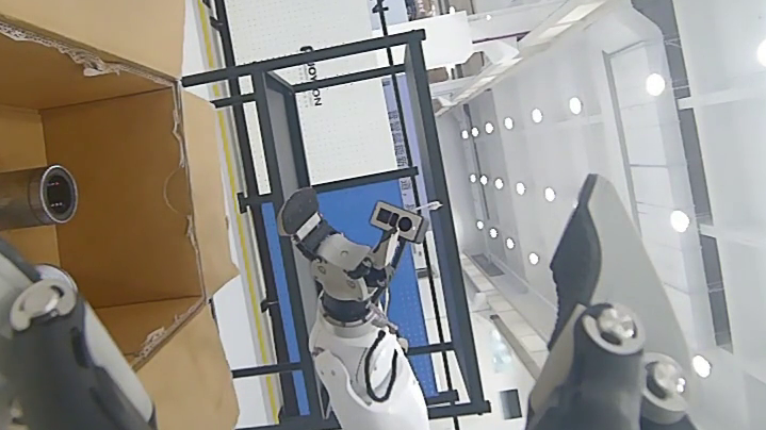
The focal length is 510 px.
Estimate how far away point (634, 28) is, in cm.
463.2
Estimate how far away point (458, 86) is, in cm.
603.0
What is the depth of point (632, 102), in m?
4.802
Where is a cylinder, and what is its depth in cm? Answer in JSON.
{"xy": [22, 196], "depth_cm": 41.9}
